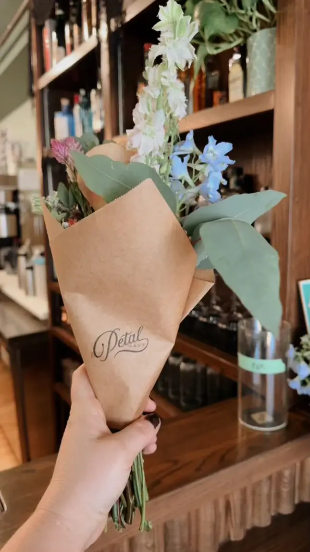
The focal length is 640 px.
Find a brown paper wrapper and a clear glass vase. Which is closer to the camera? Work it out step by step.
Brown paper wrapper: at (127, 294), depth ≈ 78.3 cm
Clear glass vase: at (262, 375), depth ≈ 121.1 cm
Comparison: 78.3 < 121.1
Closer: brown paper wrapper
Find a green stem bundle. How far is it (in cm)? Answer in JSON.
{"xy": [132, 499], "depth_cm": 87.6}
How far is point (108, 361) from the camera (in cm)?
80.9
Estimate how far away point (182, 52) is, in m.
0.772
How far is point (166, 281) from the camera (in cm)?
77.4
